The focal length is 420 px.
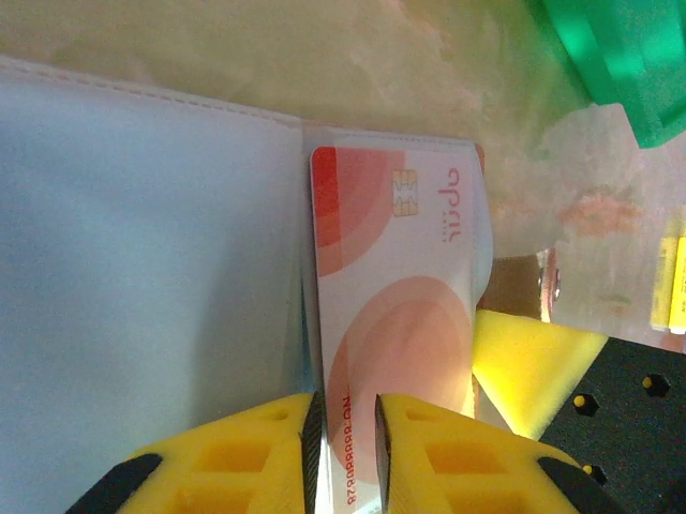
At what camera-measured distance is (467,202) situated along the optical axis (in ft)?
0.39

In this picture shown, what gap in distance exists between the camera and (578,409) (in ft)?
0.37

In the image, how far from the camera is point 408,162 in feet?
0.33

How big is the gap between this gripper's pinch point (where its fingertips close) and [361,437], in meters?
0.01

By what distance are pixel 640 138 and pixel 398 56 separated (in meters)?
0.16

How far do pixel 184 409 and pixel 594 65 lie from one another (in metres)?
0.23

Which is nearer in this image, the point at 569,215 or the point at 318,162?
the point at 318,162

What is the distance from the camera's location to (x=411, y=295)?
10.3 centimetres

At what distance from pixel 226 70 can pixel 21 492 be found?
0.08 m

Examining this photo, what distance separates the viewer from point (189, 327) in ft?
0.24

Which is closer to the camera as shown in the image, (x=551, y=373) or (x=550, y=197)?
(x=551, y=373)

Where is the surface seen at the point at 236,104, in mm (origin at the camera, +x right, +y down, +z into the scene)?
(-22, -31, 86)

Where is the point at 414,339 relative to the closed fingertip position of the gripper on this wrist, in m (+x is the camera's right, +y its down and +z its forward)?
(0.017, -0.009, 0.010)

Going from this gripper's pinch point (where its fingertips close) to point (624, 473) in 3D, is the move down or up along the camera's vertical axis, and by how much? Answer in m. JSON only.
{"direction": "down", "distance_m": 0.024}

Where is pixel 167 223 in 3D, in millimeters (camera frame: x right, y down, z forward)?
(-28, -5, 67)

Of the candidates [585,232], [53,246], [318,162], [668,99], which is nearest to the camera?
[53,246]

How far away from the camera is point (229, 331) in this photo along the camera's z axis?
3.06 inches

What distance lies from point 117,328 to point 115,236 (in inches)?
0.71

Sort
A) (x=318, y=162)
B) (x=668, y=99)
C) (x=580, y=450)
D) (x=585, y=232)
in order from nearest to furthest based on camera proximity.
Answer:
(x=318, y=162), (x=580, y=450), (x=668, y=99), (x=585, y=232)

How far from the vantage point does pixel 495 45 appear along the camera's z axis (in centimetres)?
15.8

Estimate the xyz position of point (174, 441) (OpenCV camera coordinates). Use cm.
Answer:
(-2.7, 3.0, 6.7)

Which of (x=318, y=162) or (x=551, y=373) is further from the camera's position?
(x=551, y=373)

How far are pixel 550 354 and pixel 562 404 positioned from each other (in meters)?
0.01

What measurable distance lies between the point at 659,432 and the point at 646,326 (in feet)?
1.05

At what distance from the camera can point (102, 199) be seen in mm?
60

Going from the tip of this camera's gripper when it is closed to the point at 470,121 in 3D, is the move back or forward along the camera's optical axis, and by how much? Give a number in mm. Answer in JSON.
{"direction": "forward", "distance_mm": 54}

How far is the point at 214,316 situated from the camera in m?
0.07
